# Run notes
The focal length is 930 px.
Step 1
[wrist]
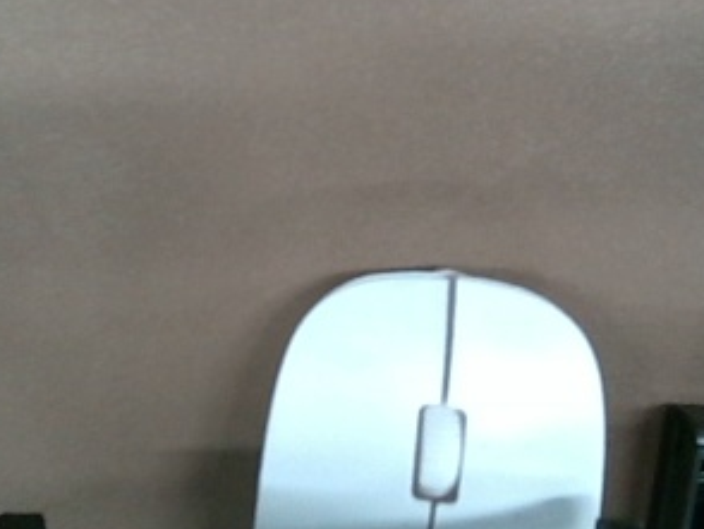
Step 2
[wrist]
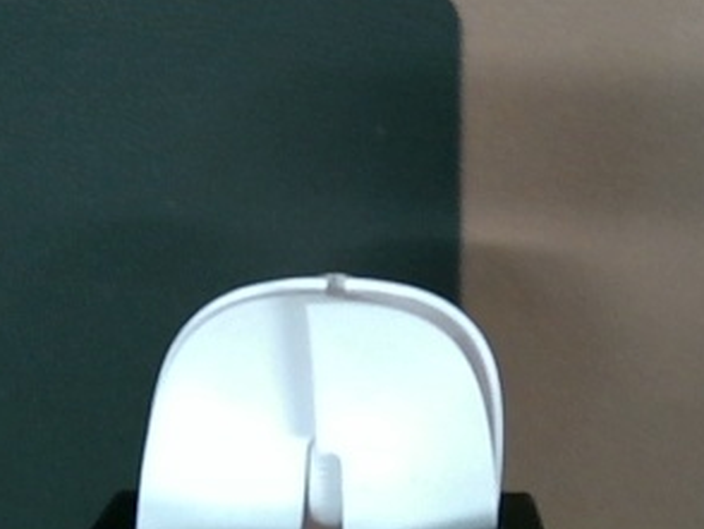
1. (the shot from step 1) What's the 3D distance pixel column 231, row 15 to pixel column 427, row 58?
The distance is about 1.3 inches.
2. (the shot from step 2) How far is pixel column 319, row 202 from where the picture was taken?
About 8.2 inches.
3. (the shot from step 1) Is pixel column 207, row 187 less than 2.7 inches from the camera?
No
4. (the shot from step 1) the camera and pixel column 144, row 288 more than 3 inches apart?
Yes
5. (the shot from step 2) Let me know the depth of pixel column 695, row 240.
It's roughly 8.2 inches from the lens.
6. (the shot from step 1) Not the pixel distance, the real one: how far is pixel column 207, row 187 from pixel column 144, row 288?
Somewhere around 0.8 inches.
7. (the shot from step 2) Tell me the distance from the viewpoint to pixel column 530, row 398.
It's roughly 8.5 inches from the lens.
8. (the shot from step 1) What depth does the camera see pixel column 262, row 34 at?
It's 6.1 inches away.
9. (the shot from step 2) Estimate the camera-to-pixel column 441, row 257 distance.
Roughly 8.3 inches.
